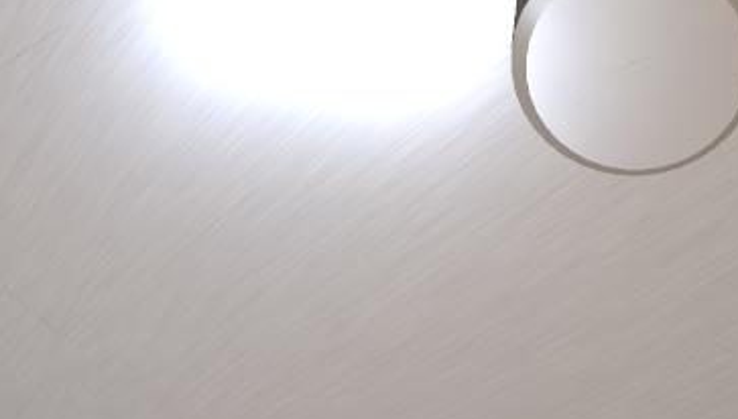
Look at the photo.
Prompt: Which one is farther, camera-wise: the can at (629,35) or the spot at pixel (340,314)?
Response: The spot at pixel (340,314), it's more distant.

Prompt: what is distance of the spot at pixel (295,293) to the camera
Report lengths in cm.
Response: Somewhere near 40.7 cm.

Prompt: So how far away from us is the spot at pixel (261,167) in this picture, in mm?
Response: I'd estimate 371 mm.

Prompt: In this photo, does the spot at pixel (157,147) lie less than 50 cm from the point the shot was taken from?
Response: yes

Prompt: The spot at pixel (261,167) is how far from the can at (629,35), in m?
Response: About 0.220 m apart.

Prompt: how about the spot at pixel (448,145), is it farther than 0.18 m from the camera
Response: yes

